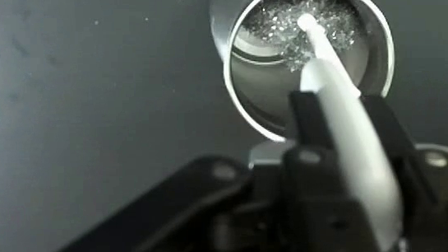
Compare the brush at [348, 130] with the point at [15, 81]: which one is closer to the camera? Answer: brush at [348, 130]
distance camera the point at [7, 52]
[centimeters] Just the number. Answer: 55.3
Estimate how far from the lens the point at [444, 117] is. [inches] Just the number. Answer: 22.0
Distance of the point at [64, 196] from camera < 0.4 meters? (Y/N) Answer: N
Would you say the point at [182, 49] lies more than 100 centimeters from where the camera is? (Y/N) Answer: N
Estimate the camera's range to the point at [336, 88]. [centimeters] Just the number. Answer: 16.2
